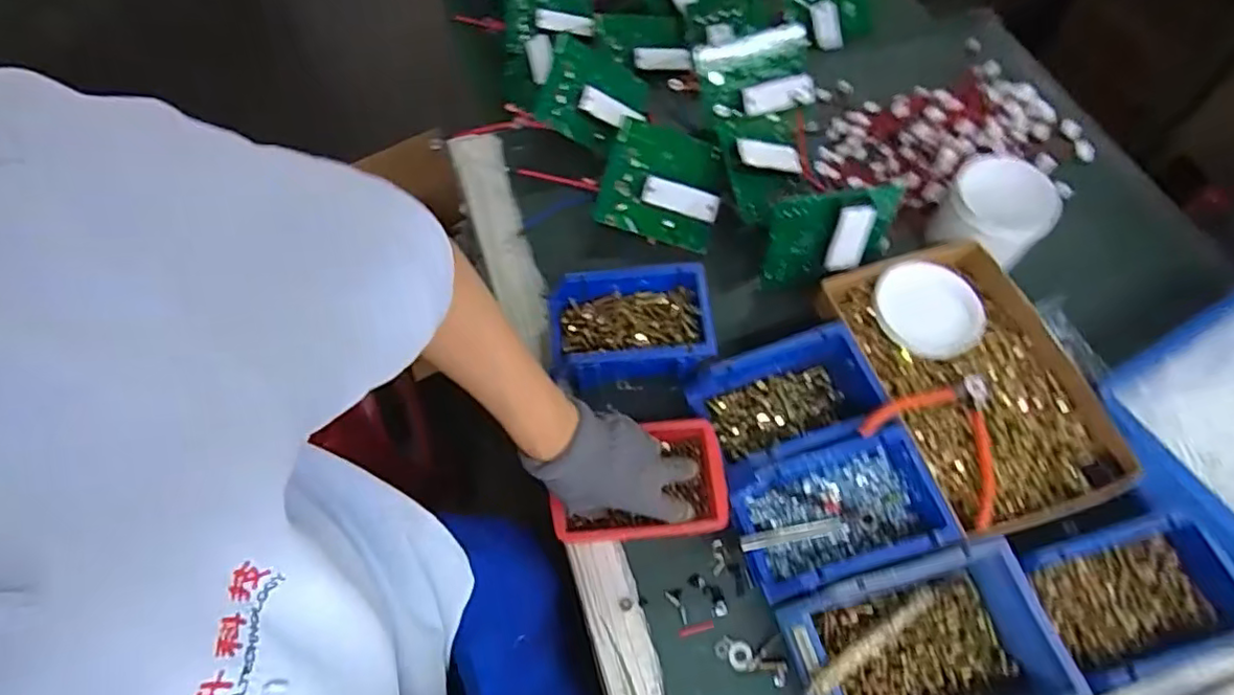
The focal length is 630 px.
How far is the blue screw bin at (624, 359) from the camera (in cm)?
63.4
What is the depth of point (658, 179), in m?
0.692
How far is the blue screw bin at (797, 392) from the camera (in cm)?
59.4
